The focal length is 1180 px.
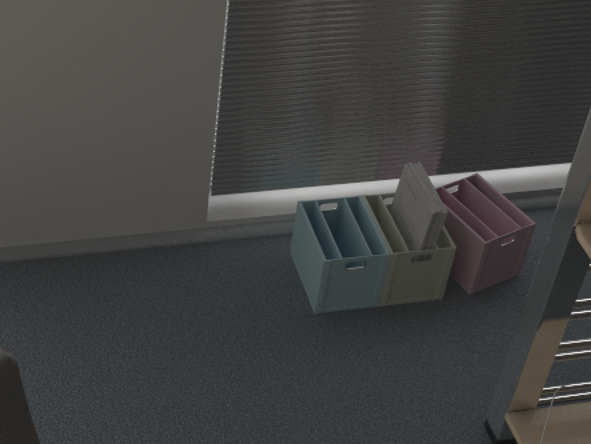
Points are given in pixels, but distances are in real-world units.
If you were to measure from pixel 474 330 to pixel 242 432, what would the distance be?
743mm

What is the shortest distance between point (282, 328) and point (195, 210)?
1.43 feet

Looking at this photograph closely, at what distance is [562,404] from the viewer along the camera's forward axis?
3100 millimetres

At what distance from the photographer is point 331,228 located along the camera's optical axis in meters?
3.38

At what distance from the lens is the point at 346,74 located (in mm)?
3261

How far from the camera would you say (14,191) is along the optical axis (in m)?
3.11

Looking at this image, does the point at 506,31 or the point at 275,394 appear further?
the point at 506,31

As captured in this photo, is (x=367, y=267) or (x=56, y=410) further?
(x=367, y=267)

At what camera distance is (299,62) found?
318 centimetres

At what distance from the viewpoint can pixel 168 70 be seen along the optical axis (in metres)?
3.00

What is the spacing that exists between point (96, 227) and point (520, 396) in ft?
4.02

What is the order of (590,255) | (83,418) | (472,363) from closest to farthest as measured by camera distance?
(590,255)
(83,418)
(472,363)

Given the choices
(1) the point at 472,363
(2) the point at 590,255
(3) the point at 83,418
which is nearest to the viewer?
(2) the point at 590,255

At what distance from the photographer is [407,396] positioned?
3.05 metres

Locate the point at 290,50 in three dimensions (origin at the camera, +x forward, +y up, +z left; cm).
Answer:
(315, 46, 1)

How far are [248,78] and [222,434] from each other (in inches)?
37.3

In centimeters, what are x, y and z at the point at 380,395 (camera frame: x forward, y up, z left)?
(304, -44, -21)

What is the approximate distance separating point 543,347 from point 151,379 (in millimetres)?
955

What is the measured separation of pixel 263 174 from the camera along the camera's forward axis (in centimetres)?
341

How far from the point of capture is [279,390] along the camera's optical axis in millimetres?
3013

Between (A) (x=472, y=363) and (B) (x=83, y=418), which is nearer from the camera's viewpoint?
(B) (x=83, y=418)

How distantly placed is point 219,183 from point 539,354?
1.08 m

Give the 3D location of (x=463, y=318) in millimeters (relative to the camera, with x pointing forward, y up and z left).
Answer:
(3291, -259, -452)
